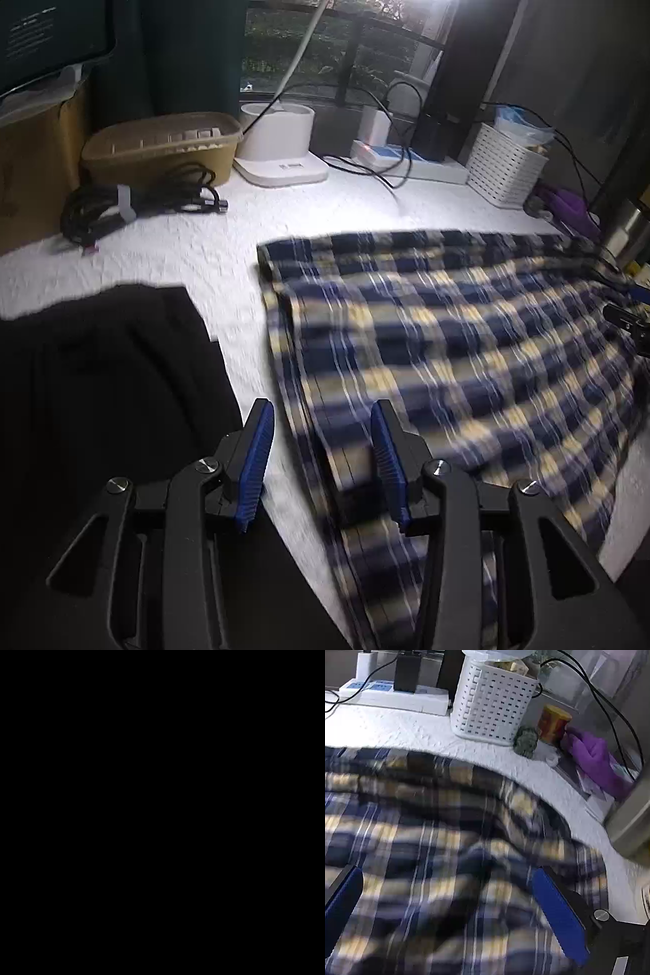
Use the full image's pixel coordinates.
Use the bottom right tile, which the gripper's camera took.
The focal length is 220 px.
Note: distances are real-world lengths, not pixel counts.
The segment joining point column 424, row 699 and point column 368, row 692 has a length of 0.095 metres.
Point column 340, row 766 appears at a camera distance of 0.155 metres.
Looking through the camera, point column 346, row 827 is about 0.141 metres away.
